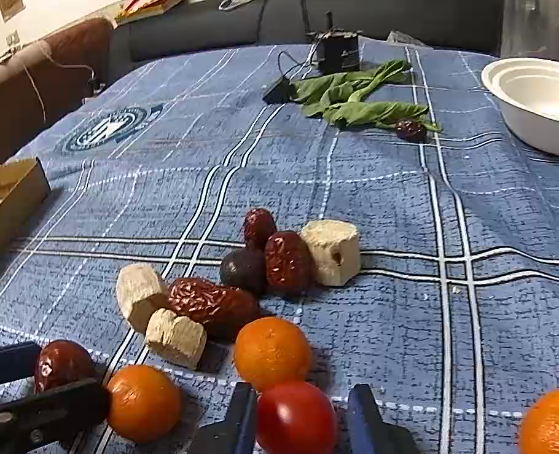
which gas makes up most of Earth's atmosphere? Nitrogen
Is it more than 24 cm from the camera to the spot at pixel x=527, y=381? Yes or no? no
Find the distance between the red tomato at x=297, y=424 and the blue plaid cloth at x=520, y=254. 14.6 cm
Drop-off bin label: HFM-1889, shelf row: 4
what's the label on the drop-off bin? HFM-1889
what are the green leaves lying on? A blue plaid cloth
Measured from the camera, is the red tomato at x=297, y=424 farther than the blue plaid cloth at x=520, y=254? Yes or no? no
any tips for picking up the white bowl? Pinch it lightly by the rim so it doesn't bend or tip.
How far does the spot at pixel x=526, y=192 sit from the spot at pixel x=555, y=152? 8.7 cm
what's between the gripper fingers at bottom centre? A round red tomato
